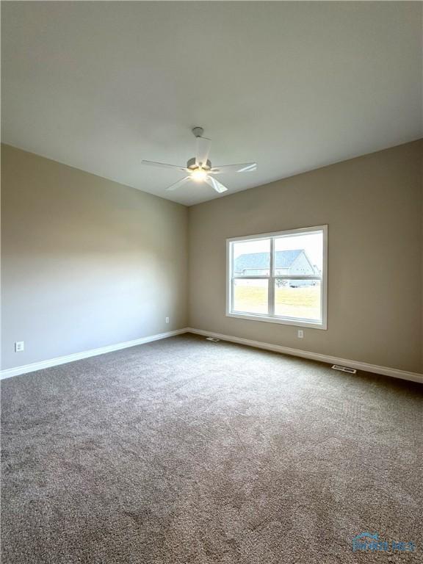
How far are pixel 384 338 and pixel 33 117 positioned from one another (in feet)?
16.1

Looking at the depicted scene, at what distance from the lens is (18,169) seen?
3.08 meters

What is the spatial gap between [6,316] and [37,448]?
196 centimetres

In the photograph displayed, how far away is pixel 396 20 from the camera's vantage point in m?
1.56

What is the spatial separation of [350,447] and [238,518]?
42.3 inches

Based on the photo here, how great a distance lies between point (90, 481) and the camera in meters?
1.50

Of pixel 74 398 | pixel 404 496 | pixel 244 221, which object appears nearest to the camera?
pixel 404 496

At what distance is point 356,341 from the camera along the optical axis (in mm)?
3344

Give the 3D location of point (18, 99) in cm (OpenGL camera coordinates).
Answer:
(-182, 172, -222)

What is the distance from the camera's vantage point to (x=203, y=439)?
1885 millimetres

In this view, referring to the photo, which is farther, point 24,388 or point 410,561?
point 24,388

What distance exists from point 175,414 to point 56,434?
0.98 m

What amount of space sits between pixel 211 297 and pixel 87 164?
3.22 m

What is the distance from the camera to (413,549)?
112cm

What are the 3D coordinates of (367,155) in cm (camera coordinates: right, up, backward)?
(215, 175, -323)

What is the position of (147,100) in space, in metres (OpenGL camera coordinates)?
(-0.61, 1.72, -2.22)

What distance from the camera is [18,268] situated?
10.2 feet

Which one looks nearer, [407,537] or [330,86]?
[407,537]

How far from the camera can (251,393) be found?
2.65 metres

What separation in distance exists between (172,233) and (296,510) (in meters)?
4.68

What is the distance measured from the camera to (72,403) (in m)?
2.42

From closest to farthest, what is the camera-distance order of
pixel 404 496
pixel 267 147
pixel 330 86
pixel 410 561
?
pixel 410 561, pixel 404 496, pixel 330 86, pixel 267 147

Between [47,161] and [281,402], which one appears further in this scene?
[47,161]
